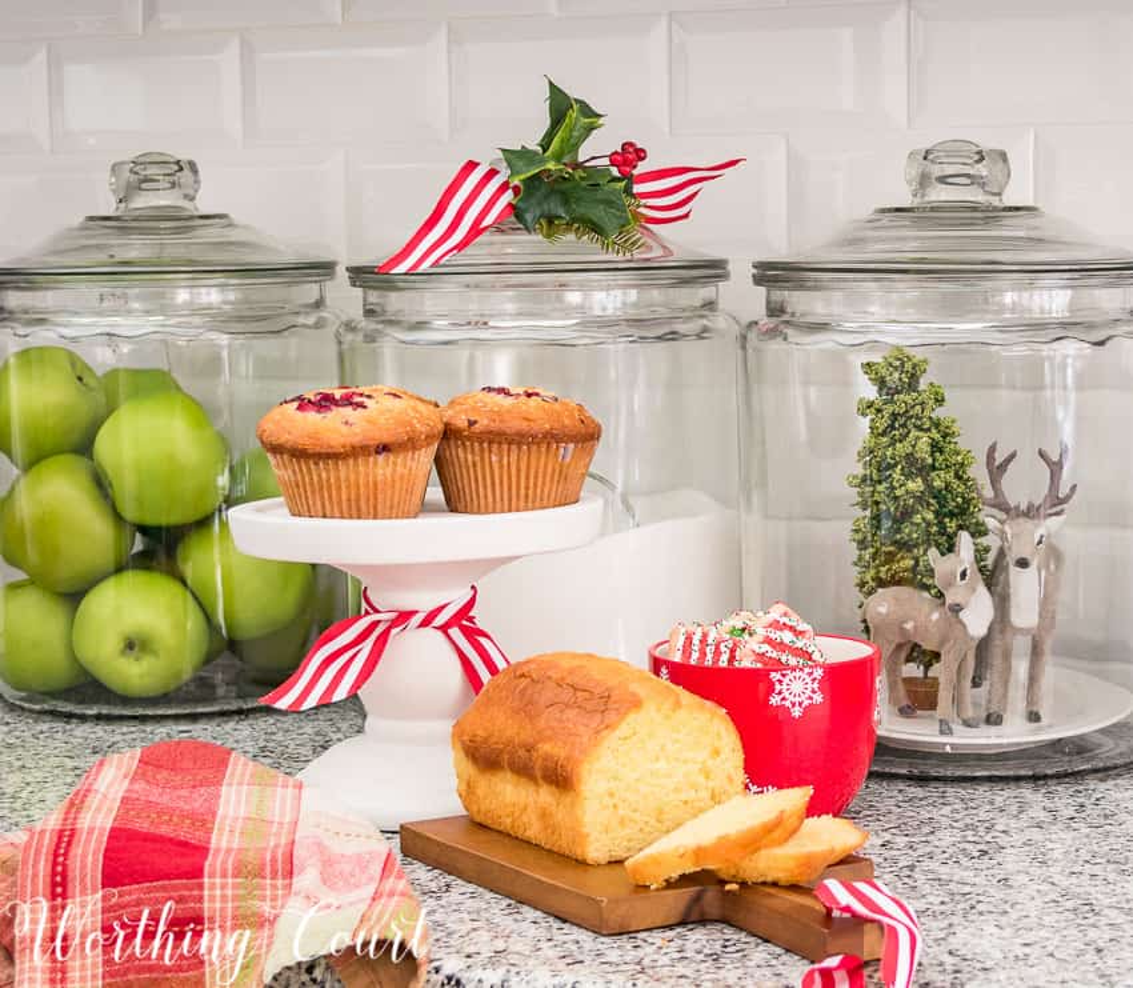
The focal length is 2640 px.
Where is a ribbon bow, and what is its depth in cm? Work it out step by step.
Pixel: (497, 198)
Edge pixels: (380, 264), (740, 160)
Apparent span = sqrt((740 - 380)**2 + (264 - 160)**2) = 375 px
Actual span ~ 19.7 cm
Distance from the camera = focal length * actual span / apparent span = 2640 * 19.7 / 375 = 138.7 cm
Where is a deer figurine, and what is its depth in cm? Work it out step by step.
Pixel: (1021, 582)
Edge pixels: (1000, 723), (1040, 451)
Apparent span = sqrt((1040 - 1000)**2 + (723 - 451)**2) = 275 px
Actual span ~ 14.1 cm
Distance from the camera = focal length * actual span / apparent span = 2640 * 14.1 / 275 = 135.4 cm
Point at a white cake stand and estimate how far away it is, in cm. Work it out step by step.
Pixel: (420, 655)
Edge pixels: (375, 823), (433, 490)
Apparent span = sqrt((433 - 375)**2 + (823 - 490)**2) = 338 px
Actual span ~ 16.8 cm
Distance from the camera = focal length * actual span / apparent span = 2640 * 16.8 / 338 = 131.2 cm
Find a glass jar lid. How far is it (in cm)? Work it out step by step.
Pixel: (552, 258)
Edge pixels: (347, 268), (725, 260)
Apparent span = sqrt((725 - 347)**2 + (268 - 260)**2) = 378 px
Actual span ~ 20.5 cm
Distance from the camera = focal length * actual span / apparent span = 2640 * 20.5 / 378 = 143.2 cm
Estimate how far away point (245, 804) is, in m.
1.187
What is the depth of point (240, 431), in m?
1.522
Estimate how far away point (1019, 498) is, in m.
1.363
